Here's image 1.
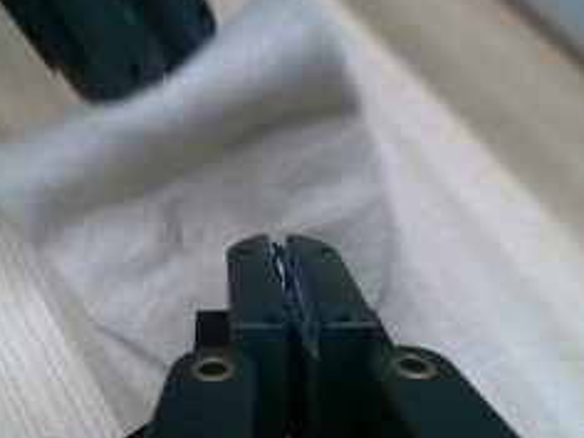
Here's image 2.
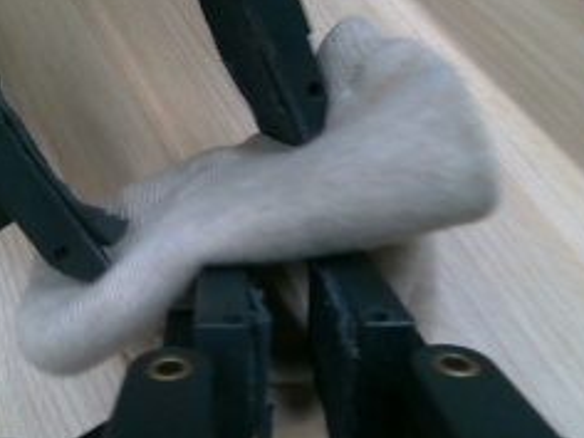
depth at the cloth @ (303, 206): 78 millimeters.
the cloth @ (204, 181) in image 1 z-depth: 127 millimeters.
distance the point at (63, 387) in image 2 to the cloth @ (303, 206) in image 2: 78 millimeters.
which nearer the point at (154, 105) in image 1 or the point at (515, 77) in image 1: The point at (154, 105) in image 1.
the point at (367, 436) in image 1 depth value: 67 millimeters.
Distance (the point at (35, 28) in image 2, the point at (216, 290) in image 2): 136 millimeters.
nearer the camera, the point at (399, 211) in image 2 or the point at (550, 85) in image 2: The point at (399, 211) in image 2.
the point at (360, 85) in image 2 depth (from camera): 88 millimeters.
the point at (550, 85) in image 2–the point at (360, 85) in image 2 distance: 98 millimeters.
